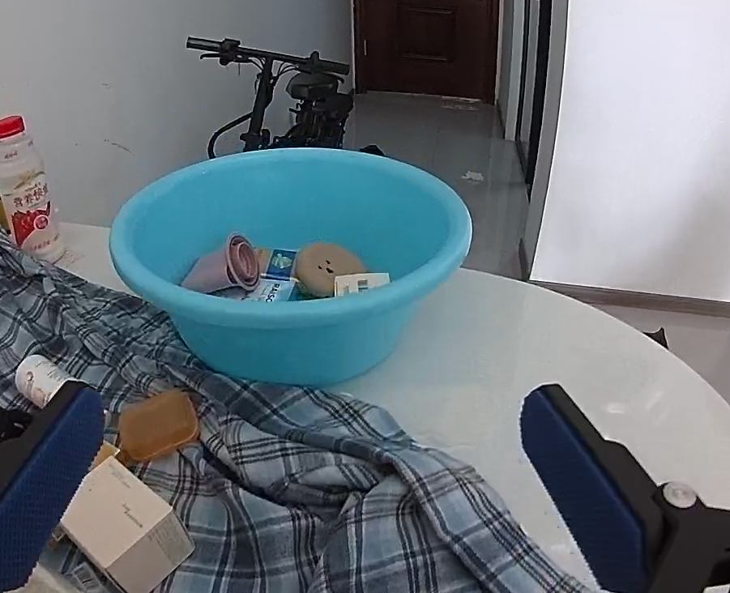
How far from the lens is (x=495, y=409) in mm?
391

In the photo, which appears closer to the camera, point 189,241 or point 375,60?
point 189,241

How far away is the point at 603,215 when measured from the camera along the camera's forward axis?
1530 mm

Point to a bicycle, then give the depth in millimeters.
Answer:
(317, 120), 1872 millimeters

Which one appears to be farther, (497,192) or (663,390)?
(497,192)

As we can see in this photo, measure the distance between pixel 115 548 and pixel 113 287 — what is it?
0.361 meters

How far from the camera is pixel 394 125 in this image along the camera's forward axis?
334.2cm

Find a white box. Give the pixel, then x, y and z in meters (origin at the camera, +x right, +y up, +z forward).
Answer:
(124, 524), at (-0.127, -0.130, 0.231)

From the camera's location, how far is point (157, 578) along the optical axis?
9.87 inches

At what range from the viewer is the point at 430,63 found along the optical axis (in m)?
3.795

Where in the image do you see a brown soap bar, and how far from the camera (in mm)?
(158, 424), 329 mm

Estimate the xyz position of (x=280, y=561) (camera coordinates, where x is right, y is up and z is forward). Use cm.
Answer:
(-4.5, -15.6, 25.9)

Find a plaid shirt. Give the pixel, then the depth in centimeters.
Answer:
(392,549), 26.5 centimeters

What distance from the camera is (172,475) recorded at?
0.325 meters

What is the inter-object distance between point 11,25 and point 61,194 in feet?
1.503

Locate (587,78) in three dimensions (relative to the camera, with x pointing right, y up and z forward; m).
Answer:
(0.685, 0.625, 1.280)

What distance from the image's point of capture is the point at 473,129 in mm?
3337

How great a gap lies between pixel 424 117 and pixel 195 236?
10.866 ft

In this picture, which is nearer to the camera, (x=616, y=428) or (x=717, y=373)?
(x=616, y=428)

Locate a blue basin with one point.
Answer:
(288,338)

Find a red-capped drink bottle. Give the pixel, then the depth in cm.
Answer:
[28, 193], 47.9 cm

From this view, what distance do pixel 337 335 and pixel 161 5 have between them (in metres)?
1.486

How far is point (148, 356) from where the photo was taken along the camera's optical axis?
0.402 metres
